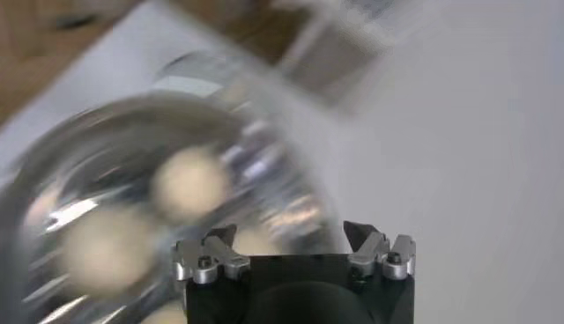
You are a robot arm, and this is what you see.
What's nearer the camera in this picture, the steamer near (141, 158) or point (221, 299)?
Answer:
point (221, 299)
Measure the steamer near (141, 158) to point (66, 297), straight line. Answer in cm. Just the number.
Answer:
13.8
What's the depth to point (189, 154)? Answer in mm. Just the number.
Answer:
318
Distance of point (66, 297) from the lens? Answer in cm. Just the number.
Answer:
24.0
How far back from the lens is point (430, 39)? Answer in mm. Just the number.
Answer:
713
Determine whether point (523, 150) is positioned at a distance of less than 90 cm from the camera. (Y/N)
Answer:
Y
